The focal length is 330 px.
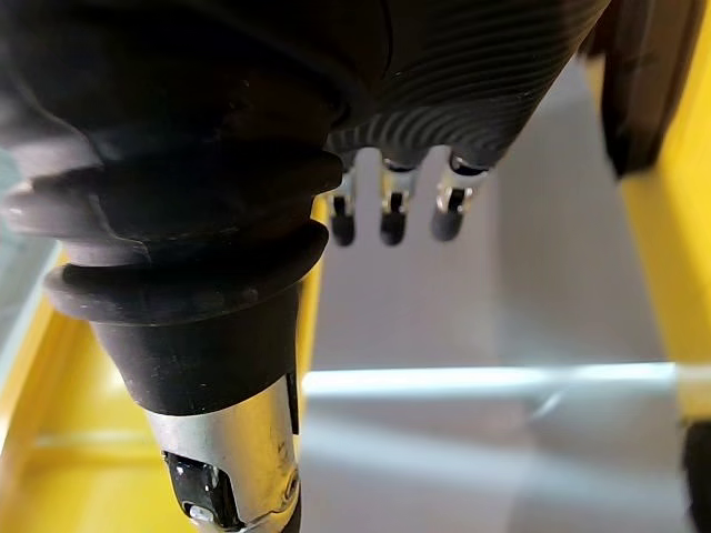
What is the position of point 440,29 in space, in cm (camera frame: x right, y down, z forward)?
(1.8, -4.9, 6.7)

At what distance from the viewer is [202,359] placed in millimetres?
76

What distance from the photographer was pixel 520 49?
7.6cm

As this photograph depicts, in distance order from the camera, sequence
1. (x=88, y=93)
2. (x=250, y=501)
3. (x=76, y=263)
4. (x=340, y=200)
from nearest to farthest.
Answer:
1. (x=88, y=93)
2. (x=76, y=263)
3. (x=250, y=501)
4. (x=340, y=200)

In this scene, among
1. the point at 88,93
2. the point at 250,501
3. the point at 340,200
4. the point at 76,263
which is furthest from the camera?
the point at 340,200

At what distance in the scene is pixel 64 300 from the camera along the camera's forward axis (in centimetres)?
6.3

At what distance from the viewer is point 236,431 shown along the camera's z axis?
3.60 inches

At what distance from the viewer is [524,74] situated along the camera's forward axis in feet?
0.279

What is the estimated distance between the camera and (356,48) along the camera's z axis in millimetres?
61

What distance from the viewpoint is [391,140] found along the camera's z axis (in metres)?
0.112

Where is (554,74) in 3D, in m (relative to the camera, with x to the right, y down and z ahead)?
(0.054, -0.053, 0.087)

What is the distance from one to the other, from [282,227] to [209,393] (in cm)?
4.5

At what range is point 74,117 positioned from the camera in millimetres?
42

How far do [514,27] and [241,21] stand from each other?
58 mm

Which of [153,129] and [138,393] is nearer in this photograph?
[153,129]

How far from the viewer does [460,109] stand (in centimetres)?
9.8

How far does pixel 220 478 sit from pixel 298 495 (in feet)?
0.129

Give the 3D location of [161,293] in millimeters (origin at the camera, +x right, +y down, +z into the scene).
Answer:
(-34, 3, 62)

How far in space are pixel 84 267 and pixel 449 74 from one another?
90mm

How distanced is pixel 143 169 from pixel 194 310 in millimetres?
26

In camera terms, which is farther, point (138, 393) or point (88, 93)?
point (138, 393)

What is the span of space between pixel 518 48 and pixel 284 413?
111 millimetres
